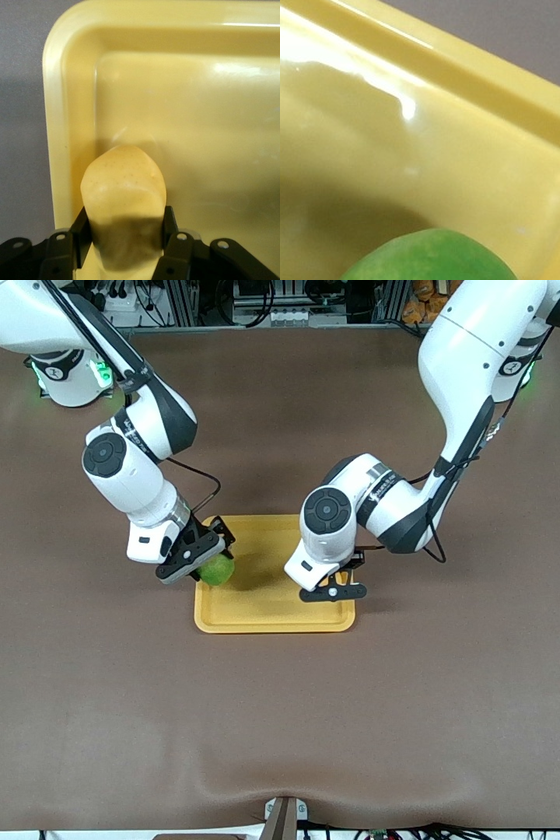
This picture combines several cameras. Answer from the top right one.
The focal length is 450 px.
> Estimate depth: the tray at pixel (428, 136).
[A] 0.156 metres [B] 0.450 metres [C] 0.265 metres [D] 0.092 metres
[C] 0.265 metres
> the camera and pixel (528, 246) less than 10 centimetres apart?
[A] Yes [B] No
[B] No
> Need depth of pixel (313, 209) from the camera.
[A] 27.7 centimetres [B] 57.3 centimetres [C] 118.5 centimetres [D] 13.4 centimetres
[A] 27.7 centimetres
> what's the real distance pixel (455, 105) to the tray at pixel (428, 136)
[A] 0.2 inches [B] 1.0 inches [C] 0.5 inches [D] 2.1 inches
[B] 1.0 inches
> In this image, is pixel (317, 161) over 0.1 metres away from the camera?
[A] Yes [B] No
[A] Yes
